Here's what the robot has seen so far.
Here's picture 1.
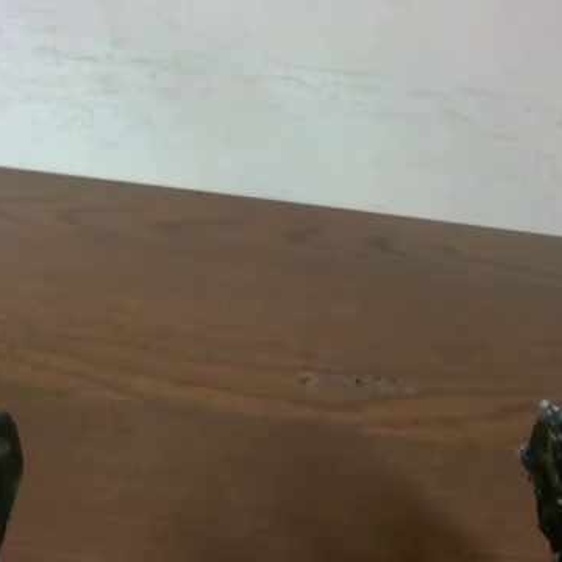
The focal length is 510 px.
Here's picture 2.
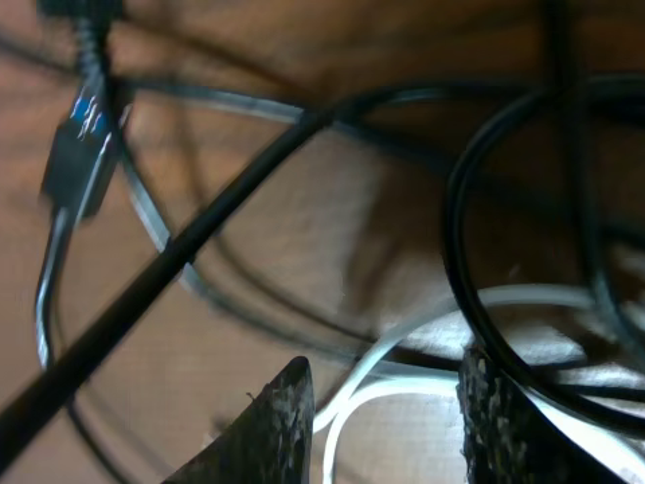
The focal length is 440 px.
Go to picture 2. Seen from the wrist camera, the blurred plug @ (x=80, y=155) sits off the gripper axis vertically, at 4.4 cm up.
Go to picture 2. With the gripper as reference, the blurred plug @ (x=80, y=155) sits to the left.
